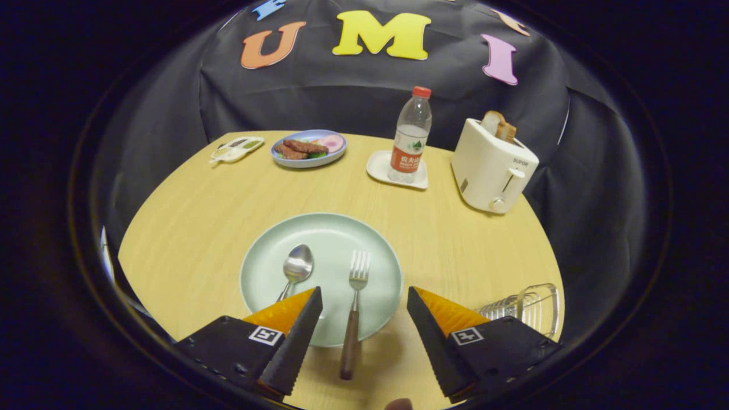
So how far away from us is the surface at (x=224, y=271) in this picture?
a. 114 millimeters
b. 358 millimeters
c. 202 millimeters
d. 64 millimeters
c.
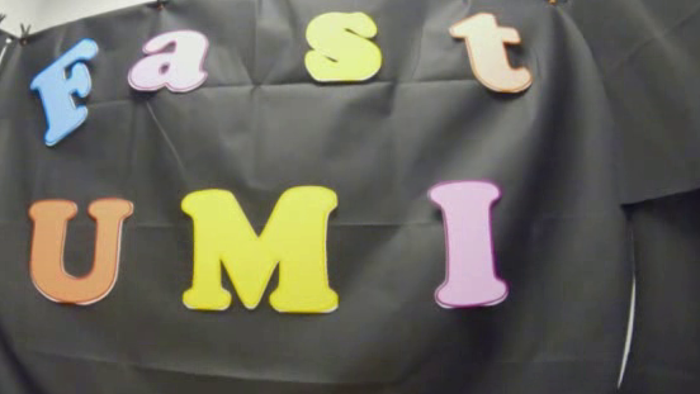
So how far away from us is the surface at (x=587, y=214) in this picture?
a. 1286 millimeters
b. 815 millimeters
b.
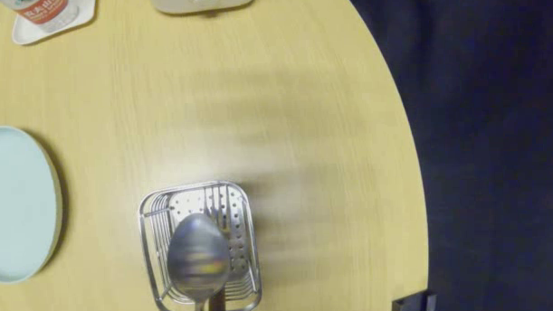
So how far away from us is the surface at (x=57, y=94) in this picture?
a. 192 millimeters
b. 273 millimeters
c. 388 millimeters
b.
